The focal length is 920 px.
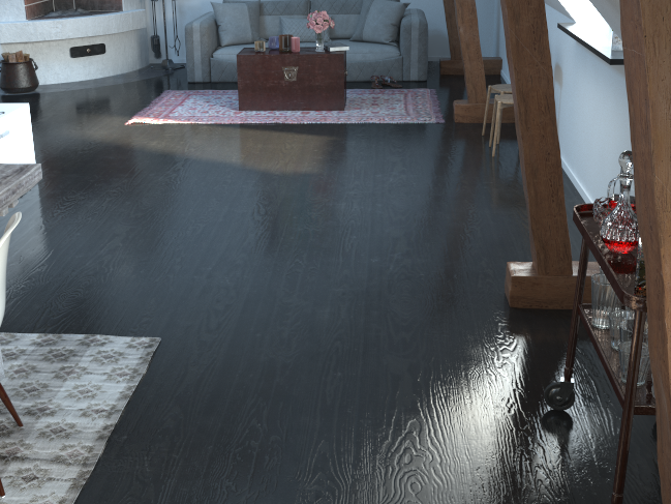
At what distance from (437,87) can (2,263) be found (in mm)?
6623

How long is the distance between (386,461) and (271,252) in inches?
75.2

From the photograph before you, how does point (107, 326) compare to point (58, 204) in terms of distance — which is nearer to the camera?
point (107, 326)

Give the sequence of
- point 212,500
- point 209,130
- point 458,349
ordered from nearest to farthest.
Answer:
point 212,500
point 458,349
point 209,130

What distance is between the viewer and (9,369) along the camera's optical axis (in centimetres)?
347

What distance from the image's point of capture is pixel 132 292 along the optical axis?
4179 mm

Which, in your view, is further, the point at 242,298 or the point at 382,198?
the point at 382,198

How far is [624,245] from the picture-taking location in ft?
8.43

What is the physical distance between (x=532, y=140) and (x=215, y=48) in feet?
20.3

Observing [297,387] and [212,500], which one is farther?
[297,387]

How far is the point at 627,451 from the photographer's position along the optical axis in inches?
96.1

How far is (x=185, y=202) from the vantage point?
545cm

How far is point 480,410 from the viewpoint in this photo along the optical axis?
10.5 feet

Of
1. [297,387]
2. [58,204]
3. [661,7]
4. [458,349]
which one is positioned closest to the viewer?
[661,7]

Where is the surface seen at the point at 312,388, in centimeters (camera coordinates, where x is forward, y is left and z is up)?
(335, 8, -49)

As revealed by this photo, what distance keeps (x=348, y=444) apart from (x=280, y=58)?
17.2 feet

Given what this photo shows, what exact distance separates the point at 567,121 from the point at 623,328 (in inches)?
139

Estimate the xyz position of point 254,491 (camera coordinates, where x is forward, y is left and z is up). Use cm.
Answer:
(277, 24, -71)

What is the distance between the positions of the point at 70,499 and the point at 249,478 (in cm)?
53

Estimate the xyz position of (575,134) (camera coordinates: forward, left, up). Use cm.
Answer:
(569, -148, 73)

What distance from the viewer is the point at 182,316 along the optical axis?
393cm

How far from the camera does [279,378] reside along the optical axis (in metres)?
3.42

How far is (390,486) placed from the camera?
9.17ft
